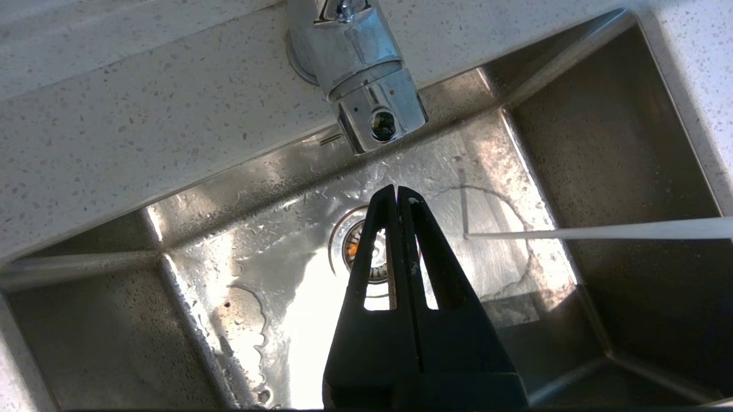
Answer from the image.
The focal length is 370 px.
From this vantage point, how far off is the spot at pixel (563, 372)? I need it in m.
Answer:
0.446 m, roughly.
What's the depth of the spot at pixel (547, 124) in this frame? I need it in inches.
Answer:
Roughly 14.8 in from the viewpoint.
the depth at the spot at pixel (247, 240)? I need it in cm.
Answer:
That's 38.7 cm.
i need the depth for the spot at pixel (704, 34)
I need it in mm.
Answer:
Somewhere near 242 mm.
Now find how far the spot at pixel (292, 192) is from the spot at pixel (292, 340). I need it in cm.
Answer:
Roughly 15.5 cm.
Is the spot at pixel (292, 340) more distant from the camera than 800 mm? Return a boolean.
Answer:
false
